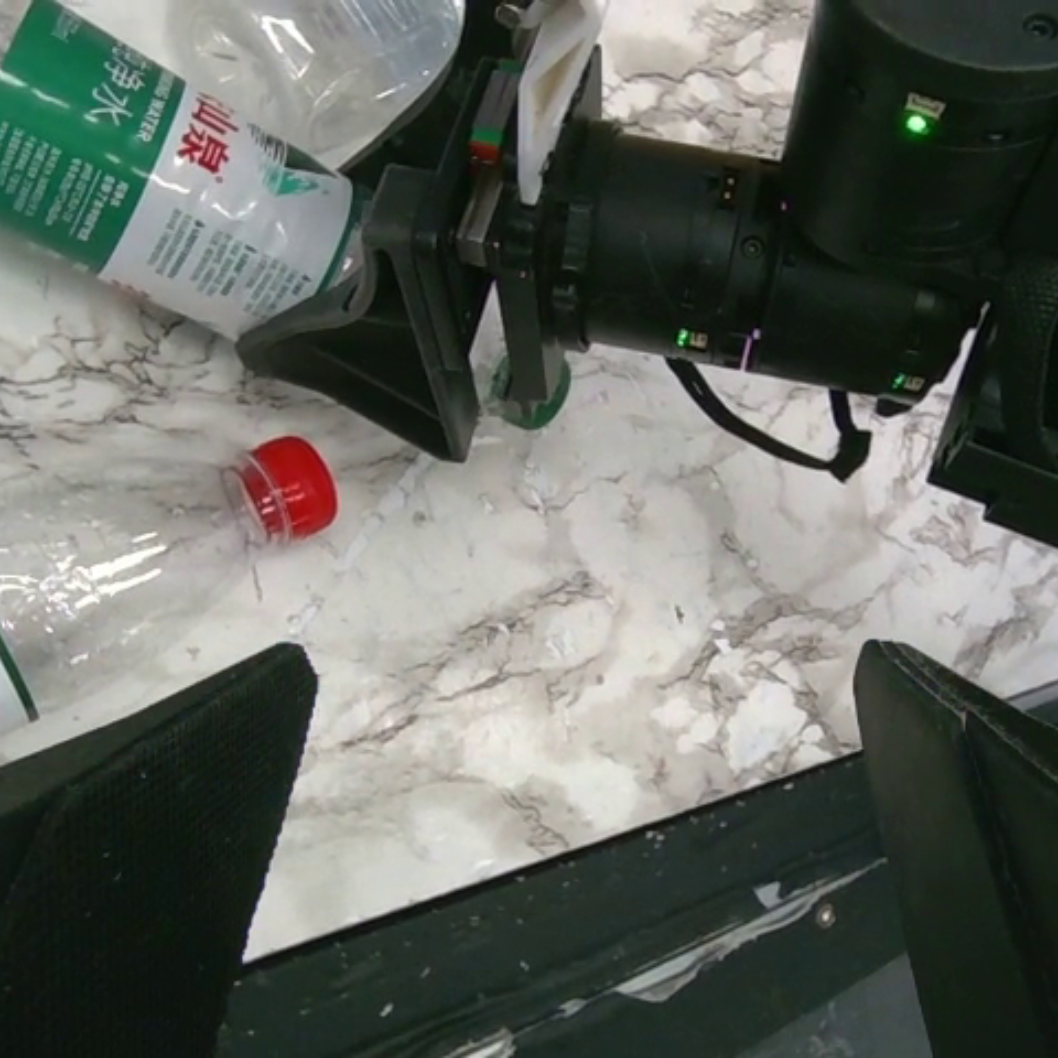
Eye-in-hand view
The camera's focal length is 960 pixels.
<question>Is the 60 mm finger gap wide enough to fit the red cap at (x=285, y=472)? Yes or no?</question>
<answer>Yes.</answer>
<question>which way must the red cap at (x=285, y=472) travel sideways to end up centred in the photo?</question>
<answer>right</answer>
